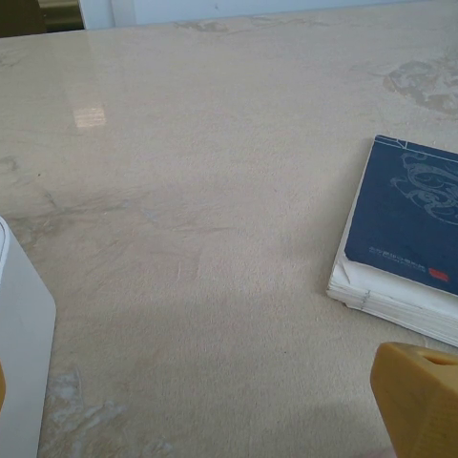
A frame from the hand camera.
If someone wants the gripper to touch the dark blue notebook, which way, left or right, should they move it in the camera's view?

Right.

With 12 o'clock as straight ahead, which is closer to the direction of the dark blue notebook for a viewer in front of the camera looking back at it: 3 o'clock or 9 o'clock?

9 o'clock.

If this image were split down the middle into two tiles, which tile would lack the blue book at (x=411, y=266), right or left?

Left.

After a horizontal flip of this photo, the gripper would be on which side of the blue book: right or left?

Right.

